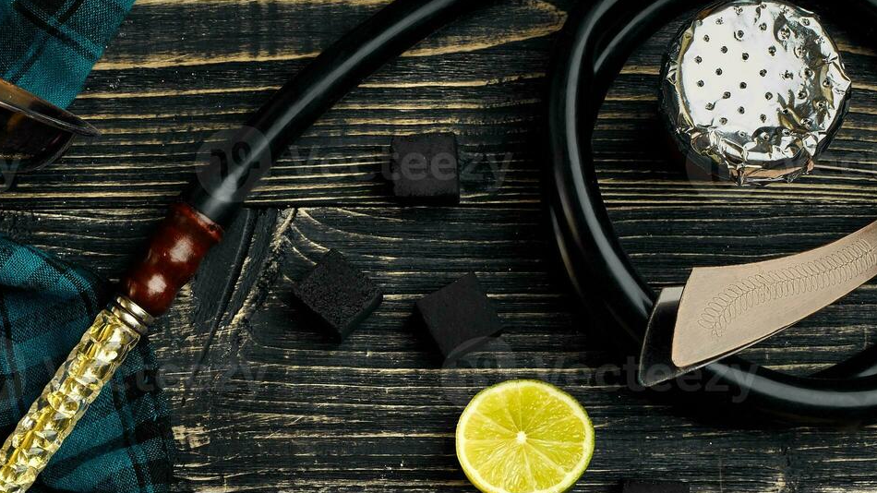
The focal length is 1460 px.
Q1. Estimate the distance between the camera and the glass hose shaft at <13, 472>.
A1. ~51.9 centimeters.

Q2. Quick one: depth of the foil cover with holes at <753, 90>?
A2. ~53.3 centimeters.

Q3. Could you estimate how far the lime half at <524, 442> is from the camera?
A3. ~54.2 centimeters.

